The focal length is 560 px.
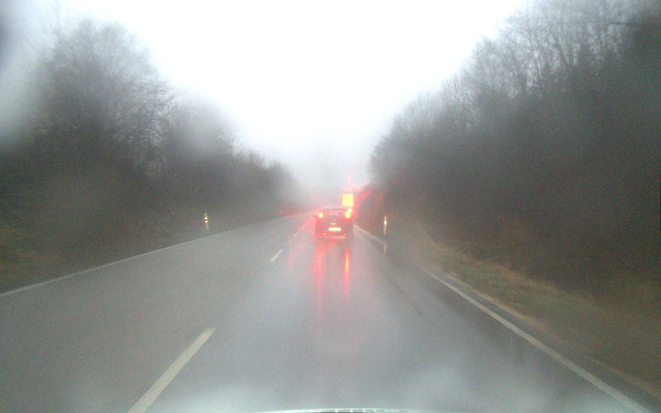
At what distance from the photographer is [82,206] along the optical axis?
76.2 feet

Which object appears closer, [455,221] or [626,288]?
[626,288]

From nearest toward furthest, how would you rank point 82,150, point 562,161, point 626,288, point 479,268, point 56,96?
point 479,268
point 626,288
point 562,161
point 56,96
point 82,150

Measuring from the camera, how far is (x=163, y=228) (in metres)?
29.3

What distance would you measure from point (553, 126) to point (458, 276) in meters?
34.6

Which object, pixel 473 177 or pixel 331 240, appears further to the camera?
pixel 473 177

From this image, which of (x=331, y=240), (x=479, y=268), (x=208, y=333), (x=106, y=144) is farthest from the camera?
(x=106, y=144)

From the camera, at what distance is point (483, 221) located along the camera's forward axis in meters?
25.8

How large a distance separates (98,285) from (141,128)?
70.0 feet

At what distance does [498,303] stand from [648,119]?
32.8 ft

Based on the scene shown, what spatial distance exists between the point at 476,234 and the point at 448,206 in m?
15.2

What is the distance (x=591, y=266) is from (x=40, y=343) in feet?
46.6

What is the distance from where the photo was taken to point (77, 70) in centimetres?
2314

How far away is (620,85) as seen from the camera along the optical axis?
22.5 m

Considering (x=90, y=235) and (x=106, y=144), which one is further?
(x=106, y=144)

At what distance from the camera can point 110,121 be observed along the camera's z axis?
85.5ft

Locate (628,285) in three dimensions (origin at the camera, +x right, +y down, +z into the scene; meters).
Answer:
(7.96, 2.12, 15.12)

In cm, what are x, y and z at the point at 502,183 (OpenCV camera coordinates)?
(753, -86, 2518)

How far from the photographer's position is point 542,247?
16792 mm

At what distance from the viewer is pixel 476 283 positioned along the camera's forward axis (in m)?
11.3

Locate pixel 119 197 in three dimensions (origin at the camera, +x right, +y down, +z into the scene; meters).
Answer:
(-11.14, -0.26, 28.58)

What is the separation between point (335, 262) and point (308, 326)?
15808mm

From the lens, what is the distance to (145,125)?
30.3 m
